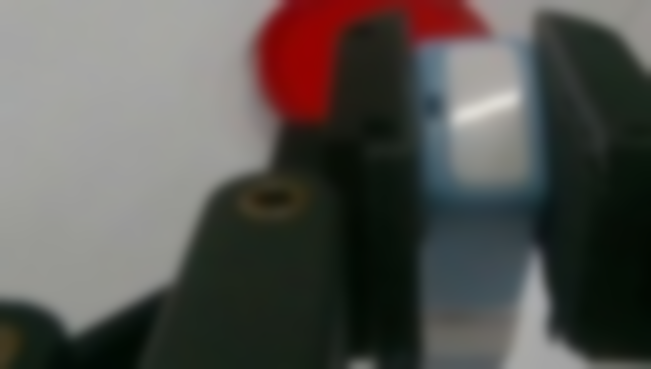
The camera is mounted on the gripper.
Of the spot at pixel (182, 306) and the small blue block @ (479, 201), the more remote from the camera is the small blue block @ (479, 201).
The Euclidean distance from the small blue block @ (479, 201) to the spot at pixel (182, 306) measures 4cm.
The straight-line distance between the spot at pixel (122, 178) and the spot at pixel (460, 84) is 15cm.
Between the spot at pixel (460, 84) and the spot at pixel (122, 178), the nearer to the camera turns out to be the spot at pixel (460, 84).
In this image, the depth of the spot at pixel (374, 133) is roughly 9cm.
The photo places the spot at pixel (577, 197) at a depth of 9cm.
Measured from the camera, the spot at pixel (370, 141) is 9cm away.
